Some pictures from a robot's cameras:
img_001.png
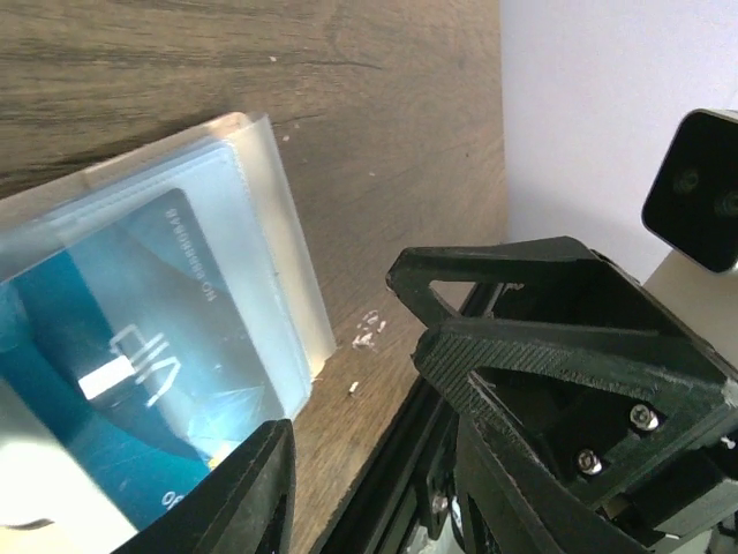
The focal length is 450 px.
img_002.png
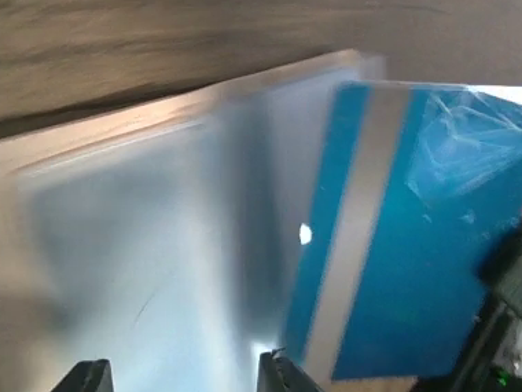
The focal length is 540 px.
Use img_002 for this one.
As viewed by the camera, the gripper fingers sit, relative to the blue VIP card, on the left.
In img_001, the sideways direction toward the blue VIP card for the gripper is left.
